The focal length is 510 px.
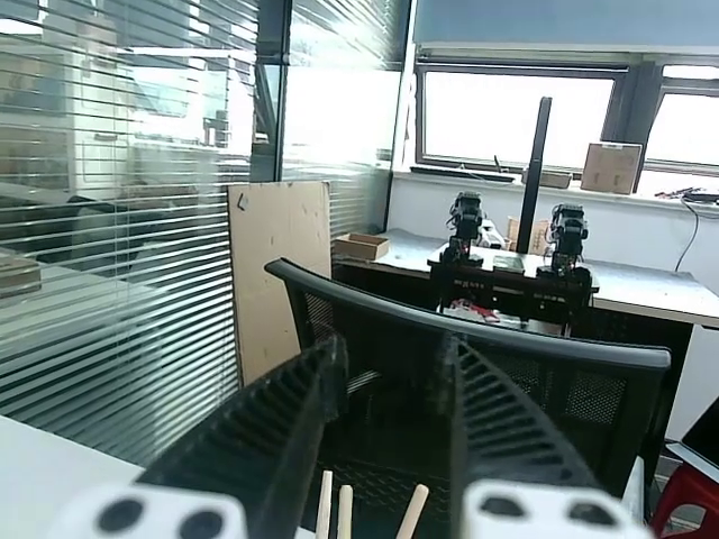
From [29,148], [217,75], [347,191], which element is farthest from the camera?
[347,191]

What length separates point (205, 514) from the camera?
73mm

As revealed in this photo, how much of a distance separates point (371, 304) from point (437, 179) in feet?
4.628

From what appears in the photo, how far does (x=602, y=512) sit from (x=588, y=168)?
1.822m

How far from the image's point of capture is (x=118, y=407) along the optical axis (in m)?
0.866

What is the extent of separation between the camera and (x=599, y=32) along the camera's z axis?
63.61 inches

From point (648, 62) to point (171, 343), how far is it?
1.711 metres

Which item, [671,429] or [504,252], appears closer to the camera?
[504,252]

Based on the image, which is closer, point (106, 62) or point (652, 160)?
point (106, 62)

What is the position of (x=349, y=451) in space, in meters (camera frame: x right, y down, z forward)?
(-0.028, 0.249, 0.693)

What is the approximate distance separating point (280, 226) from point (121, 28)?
49.4 centimetres

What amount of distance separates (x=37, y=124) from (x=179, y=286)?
0.368 m

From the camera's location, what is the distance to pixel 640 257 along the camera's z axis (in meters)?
1.750

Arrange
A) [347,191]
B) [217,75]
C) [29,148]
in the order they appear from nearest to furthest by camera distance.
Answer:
1. [29,148]
2. [217,75]
3. [347,191]

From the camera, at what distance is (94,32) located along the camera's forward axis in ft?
2.491

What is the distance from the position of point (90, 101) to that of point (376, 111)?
107.4 cm

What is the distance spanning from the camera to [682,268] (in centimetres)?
171.2

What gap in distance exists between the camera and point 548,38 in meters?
1.670

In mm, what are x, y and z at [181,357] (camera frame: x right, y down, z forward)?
(-369, 172, 993)

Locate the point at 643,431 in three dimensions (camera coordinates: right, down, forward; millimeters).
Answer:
(280, 166, 522)

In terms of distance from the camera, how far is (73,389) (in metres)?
0.782

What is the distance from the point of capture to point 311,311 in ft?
2.125

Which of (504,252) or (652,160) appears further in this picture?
(652,160)
